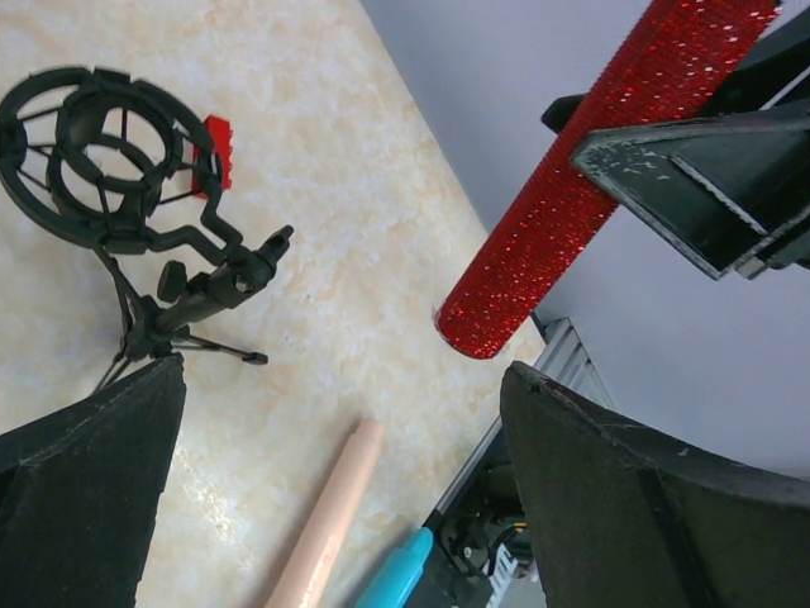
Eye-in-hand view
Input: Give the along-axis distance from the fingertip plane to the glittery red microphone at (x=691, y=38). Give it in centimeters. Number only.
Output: 11.3
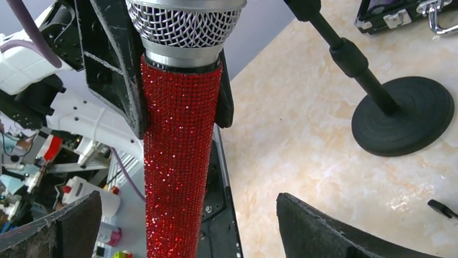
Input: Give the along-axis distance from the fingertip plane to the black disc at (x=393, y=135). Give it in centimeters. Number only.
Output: 16.4
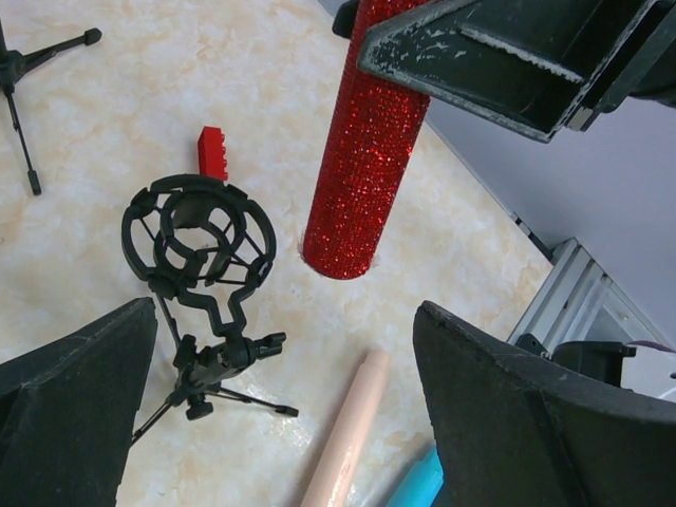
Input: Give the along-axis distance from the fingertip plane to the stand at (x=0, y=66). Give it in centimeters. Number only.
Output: 31.9
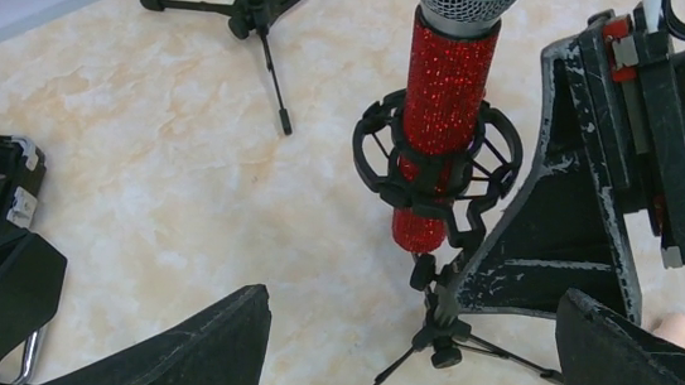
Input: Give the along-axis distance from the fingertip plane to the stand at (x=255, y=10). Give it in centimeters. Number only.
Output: 40.0
